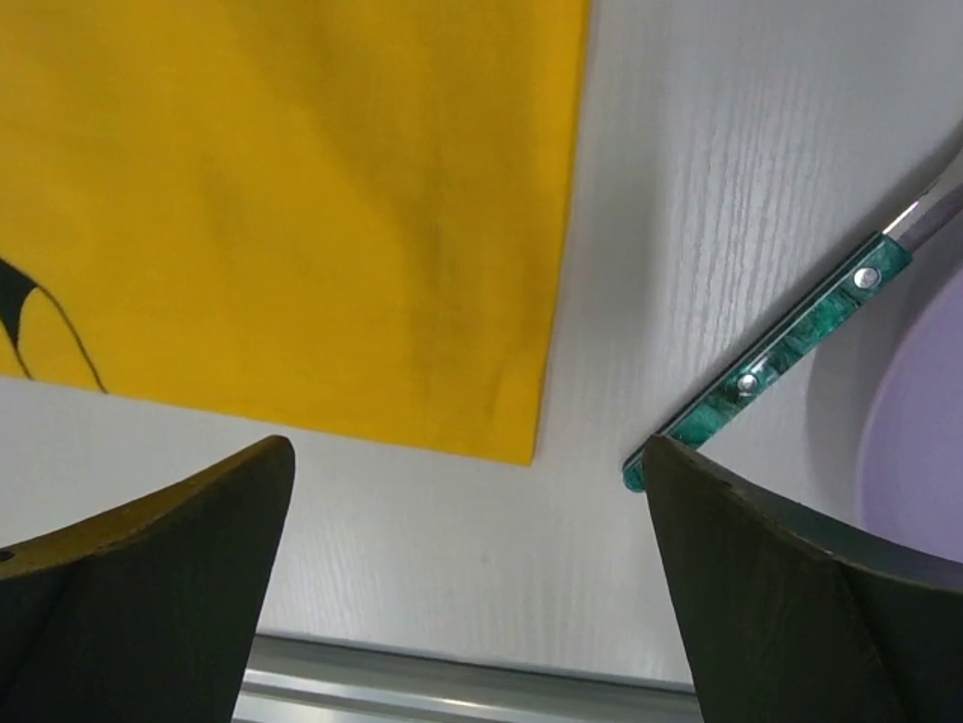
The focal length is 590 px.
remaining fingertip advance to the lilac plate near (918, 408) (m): 0.030
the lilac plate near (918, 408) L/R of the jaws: right
